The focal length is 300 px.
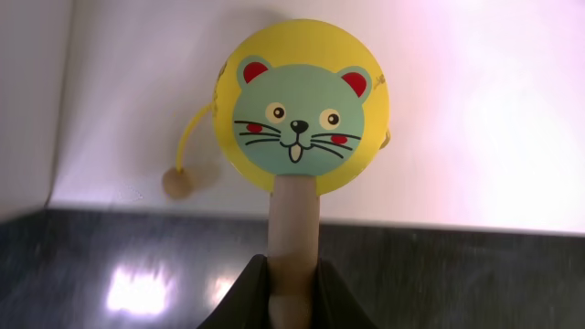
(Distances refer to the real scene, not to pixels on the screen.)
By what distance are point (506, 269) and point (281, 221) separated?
312 mm

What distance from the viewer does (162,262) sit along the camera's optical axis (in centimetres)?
20.3

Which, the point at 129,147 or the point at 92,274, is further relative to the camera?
the point at 92,274

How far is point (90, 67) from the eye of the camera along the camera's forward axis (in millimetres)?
154

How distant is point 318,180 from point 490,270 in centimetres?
29.1

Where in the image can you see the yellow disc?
(352, 155)

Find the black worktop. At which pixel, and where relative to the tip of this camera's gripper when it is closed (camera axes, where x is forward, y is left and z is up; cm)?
(457, 274), offset (17.7, -15.3, -6.4)

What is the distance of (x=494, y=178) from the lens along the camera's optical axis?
0.176 metres

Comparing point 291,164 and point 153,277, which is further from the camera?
point 153,277

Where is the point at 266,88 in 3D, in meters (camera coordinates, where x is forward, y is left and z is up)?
(0.080, 0.006, 0.021)

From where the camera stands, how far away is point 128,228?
0.646ft

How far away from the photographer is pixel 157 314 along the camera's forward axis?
0.664ft

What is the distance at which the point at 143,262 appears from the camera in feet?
0.655

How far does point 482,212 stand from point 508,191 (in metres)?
0.023

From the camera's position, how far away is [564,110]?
18.7 centimetres

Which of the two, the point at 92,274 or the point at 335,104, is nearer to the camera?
the point at 335,104

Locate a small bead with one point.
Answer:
(175,183)

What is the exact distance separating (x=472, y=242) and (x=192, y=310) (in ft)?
0.823

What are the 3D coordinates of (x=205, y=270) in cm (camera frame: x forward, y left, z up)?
(21.1, 6.0, -7.2)

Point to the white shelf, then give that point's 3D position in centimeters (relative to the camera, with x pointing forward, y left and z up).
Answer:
[475, 138], at (17.4, -10.8, 1.7)

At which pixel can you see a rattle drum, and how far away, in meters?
(300, 106), 0.078 meters

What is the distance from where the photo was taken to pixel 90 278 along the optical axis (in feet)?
0.625
